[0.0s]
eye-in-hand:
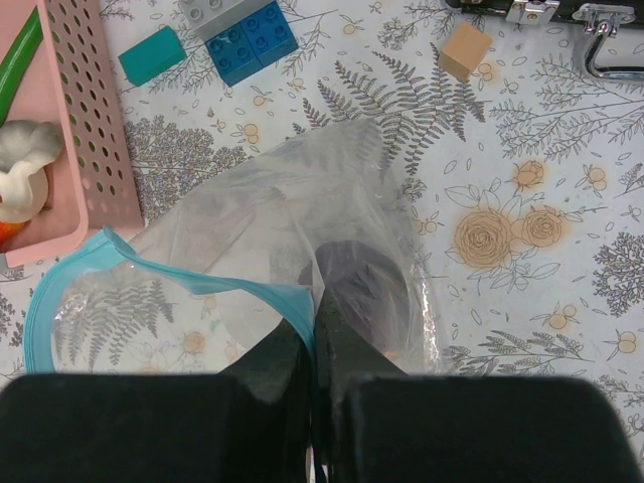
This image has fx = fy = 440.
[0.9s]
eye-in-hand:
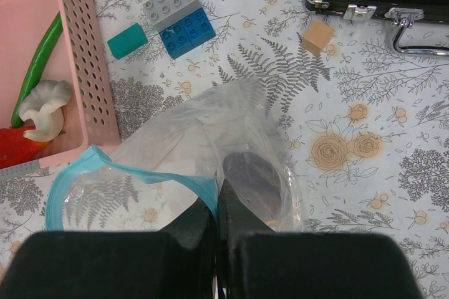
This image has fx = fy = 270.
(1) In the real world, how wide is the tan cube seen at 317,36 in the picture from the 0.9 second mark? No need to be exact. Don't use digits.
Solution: three centimetres
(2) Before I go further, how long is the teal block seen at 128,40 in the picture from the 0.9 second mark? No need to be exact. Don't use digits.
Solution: five centimetres
